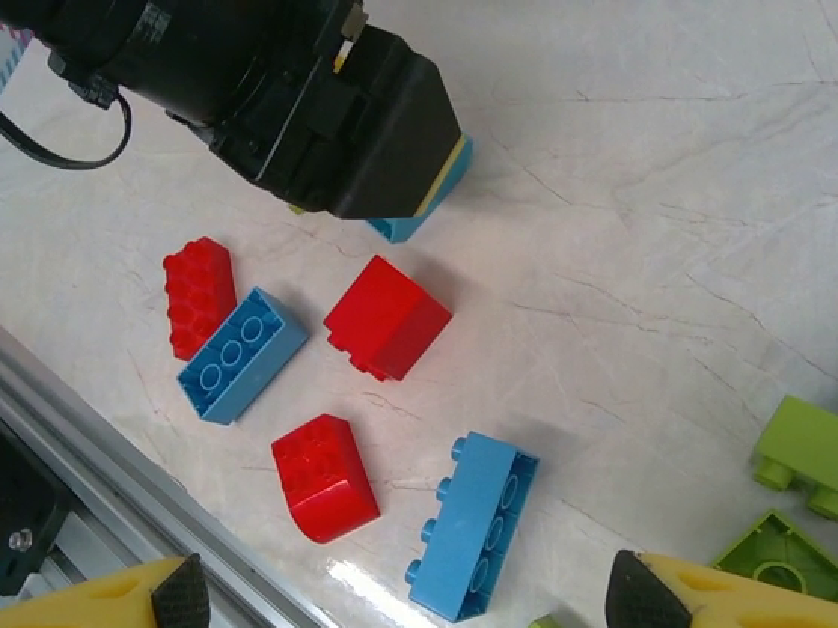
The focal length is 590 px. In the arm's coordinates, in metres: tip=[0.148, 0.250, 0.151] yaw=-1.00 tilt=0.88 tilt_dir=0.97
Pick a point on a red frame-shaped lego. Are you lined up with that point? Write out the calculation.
Red frame-shaped lego: pixel (329, 493)
Going straight down, the gripper lands at: (575, 575)
Gap right in the image ≈ -0.094 m
Gap up in the image ≈ 0.033 m
Image right, in the arm's axes = (cos(yaw), sin(yaw)) = (cos(-1.00), sin(-1.00)) = (0.540, -0.841)
Image up, in the arm's axes = (-sin(yaw), cos(yaw)) = (0.841, 0.540)
Move = gap right × image right + gap up × image up = -0.094 × (0.540, -0.841) + 0.033 × (0.841, 0.540) = (-0.023, 0.097) m
Goal = tip + move = (0.148, 0.250) + (-0.023, 0.097) = (0.125, 0.347) m
Length of the move = √((-0.023)² + 0.097²) = 0.100 m
Lined up (within 0.02 m)? 0.100 ≥ 0.02, so no
